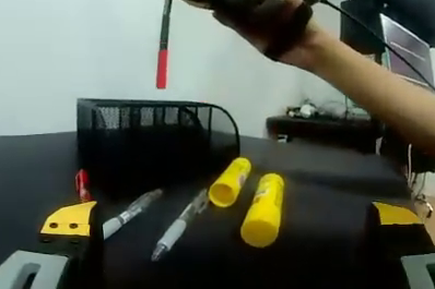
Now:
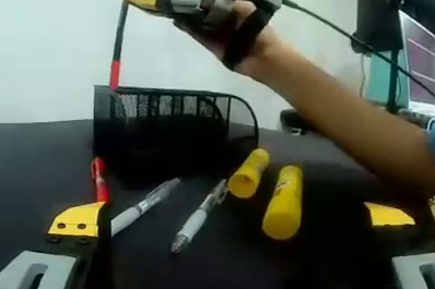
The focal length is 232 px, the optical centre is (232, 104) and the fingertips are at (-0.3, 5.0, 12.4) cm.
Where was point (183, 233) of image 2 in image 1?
[162, 242]
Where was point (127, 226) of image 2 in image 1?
[110, 235]
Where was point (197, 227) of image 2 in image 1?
[176, 236]
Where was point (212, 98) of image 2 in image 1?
[193, 108]
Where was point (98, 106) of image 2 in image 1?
[81, 118]
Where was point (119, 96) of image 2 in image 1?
[101, 109]
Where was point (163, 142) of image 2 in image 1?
[145, 153]
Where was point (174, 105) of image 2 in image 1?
[155, 116]
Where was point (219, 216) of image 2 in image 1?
[199, 224]
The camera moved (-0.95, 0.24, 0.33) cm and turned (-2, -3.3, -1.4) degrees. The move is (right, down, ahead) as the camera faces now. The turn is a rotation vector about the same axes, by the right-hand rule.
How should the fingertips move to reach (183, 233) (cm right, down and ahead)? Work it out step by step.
Same point in image 1: (162, 242)
Lens distortion: too large to triangulate
Depth by eye ≈ 14.3 cm
Right of the camera ≈ -3.5 cm
Down from the camera ≈ 9.1 cm
From the fingertips = (right, down, depth) - fingertips = (-3.5, 9.1, 14.3) - (-0.3, 5.0, 12.4) = (-3.2, 4.1, 1.9) cm
If I closed now, would that point be between the fingertips? no
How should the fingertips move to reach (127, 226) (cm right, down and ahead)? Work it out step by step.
Same point in image 1: (110, 235)
Lens distortion: too large to triangulate
Depth by eye ≈ 15.0 cm
Right of the camera ≈ -8.3 cm
Down from the camera ≈ 9.5 cm
From the fingertips = (right, down, depth) - fingertips = (-8.3, 9.5, 15.0) - (-0.3, 5.0, 12.4) = (-8.0, 4.5, 2.6) cm
If I closed now, would that point be between the fingertips? no
